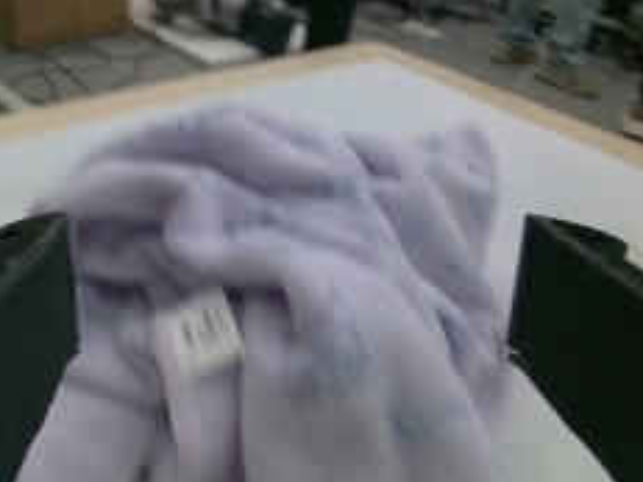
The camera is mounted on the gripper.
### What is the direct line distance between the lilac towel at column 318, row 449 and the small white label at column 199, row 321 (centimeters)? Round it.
Straight line: 5cm.

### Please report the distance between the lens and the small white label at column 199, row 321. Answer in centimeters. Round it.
17cm or so.

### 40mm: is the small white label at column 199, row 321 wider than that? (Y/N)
N

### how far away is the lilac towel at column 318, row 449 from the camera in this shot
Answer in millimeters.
146mm.

